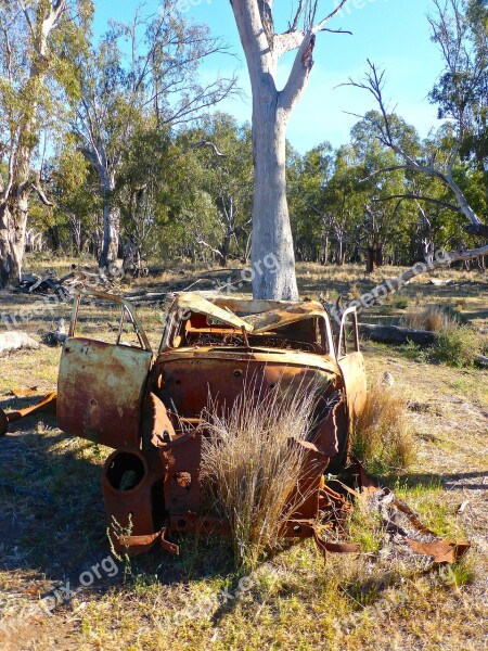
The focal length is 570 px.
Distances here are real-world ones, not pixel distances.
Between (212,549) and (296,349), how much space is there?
2071 millimetres

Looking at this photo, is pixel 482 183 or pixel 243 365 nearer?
pixel 243 365

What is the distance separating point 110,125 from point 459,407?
23129 mm

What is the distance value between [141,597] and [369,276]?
24.4 metres

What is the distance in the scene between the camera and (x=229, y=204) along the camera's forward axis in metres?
37.4

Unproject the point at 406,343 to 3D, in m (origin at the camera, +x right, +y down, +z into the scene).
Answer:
(3.17, 0.35, 11.16)

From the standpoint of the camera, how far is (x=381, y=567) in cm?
324

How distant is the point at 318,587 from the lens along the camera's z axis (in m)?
3.09

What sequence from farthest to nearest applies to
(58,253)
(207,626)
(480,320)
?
(58,253), (480,320), (207,626)

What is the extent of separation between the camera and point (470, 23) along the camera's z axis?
61.8 ft

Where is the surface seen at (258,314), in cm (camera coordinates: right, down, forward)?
(13, -10, 521)

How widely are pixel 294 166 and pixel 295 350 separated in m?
38.6

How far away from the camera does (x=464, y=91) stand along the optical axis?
60.5 feet

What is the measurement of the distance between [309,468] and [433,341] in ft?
27.2

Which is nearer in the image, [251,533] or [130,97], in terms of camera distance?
[251,533]

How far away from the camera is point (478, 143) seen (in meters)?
18.1

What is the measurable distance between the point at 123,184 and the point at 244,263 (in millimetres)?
13603

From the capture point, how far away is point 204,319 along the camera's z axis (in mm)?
5961

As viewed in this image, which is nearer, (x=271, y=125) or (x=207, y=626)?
(x=207, y=626)

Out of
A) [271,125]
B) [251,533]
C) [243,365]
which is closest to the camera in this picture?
[251,533]

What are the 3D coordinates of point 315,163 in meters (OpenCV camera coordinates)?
(5.00, -11.41, 40.22)

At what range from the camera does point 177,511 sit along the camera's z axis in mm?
3287

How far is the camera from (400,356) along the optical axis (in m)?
10.3
